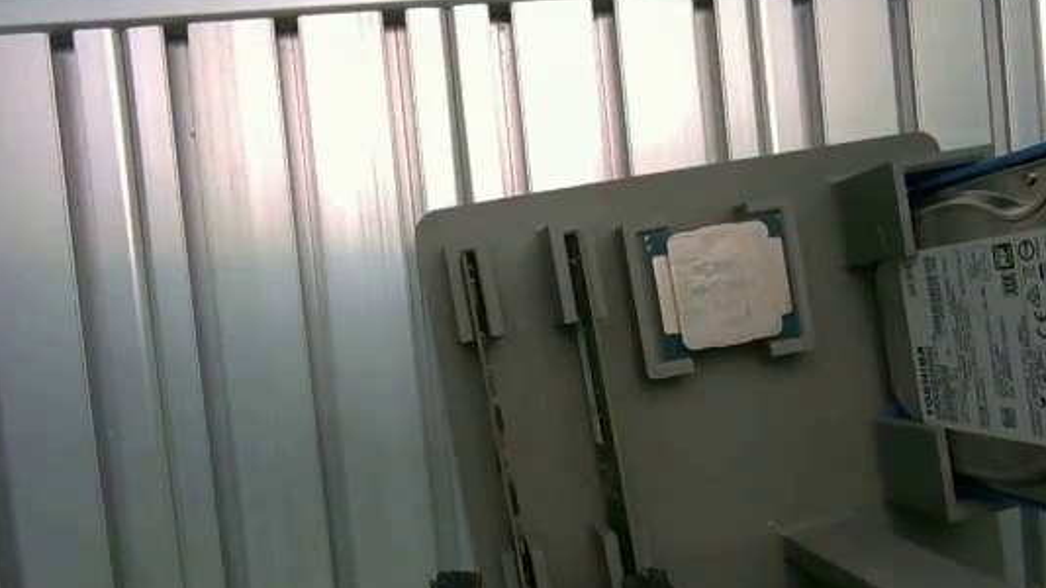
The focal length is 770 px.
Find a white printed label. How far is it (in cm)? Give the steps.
Pixel: (990, 306)
Edges: (979, 242), (1009, 438)
Apparent size = √((1009 − 979)² + (438 − 242)²) = 198 px
Physical size ≈ 6.0 cm
Distance from the camera = focal length × physical size / apparent size = 770 × 6.0 / 198 = 23.3 cm
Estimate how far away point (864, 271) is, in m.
0.29
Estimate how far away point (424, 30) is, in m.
0.29
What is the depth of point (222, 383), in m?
0.28
